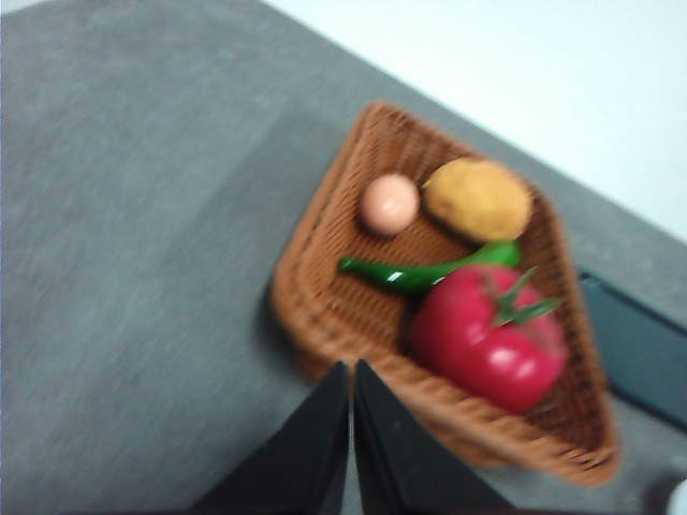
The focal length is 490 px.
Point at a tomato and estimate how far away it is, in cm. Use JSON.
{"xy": [485, 332], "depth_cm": 25.1}
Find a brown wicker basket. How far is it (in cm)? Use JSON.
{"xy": [540, 439], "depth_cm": 22.7}
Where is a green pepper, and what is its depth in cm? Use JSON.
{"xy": [402, 279], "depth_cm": 32.3}
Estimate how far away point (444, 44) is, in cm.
65.7
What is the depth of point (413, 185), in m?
0.453
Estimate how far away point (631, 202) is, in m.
0.760
